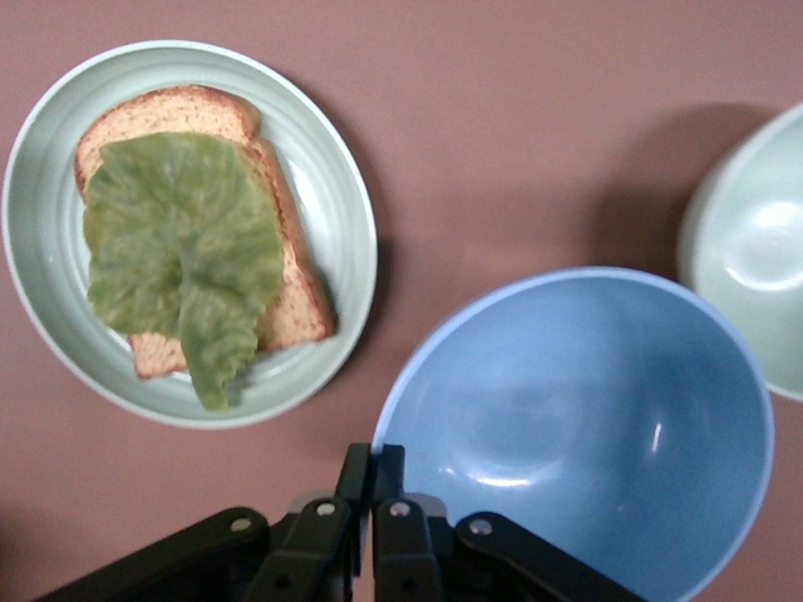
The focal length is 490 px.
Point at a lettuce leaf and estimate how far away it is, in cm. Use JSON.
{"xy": [182, 235], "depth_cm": 24.2}
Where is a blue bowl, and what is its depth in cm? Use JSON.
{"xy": [590, 404], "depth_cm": 19.6}
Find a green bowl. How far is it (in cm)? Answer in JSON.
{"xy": [740, 245], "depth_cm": 24.1}
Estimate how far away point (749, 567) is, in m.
0.296
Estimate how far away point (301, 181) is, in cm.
25.7
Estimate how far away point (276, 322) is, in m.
0.256
